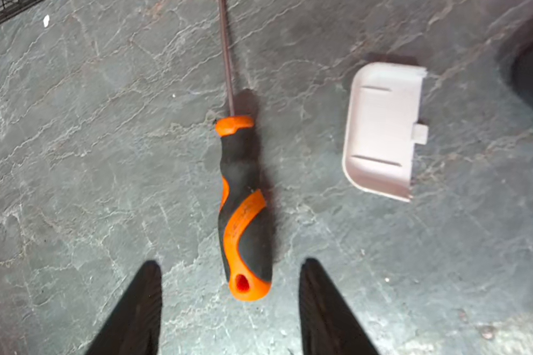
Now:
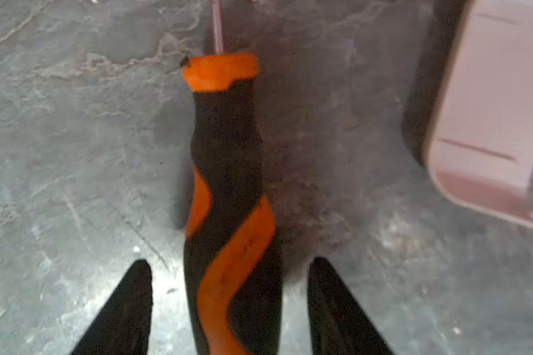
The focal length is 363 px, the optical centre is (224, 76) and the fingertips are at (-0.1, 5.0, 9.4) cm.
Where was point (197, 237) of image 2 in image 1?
[223, 209]
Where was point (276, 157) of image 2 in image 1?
[270, 172]
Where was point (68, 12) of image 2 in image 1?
[161, 102]
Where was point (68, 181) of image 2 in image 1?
[161, 194]
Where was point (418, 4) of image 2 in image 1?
[334, 84]
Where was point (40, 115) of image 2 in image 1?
[147, 157]
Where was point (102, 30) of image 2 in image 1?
[178, 111]
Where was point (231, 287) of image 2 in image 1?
[238, 231]
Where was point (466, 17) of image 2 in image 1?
[352, 89]
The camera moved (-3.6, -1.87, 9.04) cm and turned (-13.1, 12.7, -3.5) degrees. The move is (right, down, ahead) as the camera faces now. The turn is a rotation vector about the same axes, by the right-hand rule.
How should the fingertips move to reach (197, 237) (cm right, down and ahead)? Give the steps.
Match in image 1: (223, 209)
Lens distortion: small
Corrected for the turn = (223, 209) rotated by (13.1, -12.7, 3.5) degrees = (138, 120)
Disparity in y = 120 - 237 = -117 px
Pixels from centre = 120 - 76 = 44 px
Depth = (focal length * move down - pixels from centre * move ahead) / disparity = (363 * (-1.87) - 44 * 9.04) / (-117) = (-678.81 - 397.76) / (-117) = -1076.57 / (-117) = 9.2 cm
Right of the camera: about -0.7 cm
Down from the camera: about 3.8 cm
From the fingertips = (right, down, depth) - fingertips = (-0.7, 3.8, 9.2) - (-0.1, 5.0, 9.4) = (-0.6, -1.2, -0.2) cm
Would closing now pinch that exact spot? maybe
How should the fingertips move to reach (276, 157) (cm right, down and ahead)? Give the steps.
Match in image 1: (270, 172)
Lens distortion: small
Corrected for the turn = (270, 172) rotated by (13.1, -12.7, 3.5) degrees = (185, 87)
Disparity in x = 185 - 276 = -91 px
Pixels from centre = 185 - 224 = -39 px
Depth = (focal length * move right - pixels from centre * move ahead) / disparity = (363 * (-3.6) - (-39) * 9.04) / (-91) = (-1306.8 - (-352.56)) / (-91) = -954.24 / (-91) = 10.5 cm
Right of the camera = (x - centre x) * depth / focal length = (276 - 224) * 10.5 / 363 = 1.5 cm
Down from the camera = (y - centre y) * depth / focal length = (157 - 76) * 10.5 / 363 = 2.3 cm
From the fingertips = (right, down, depth) - fingertips = (1.5, 2.3, 10.5) - (-0.1, 5.0, 9.4) = (1.6, -2.7, 1.1) cm
Would closing now pinch that exact spot? no
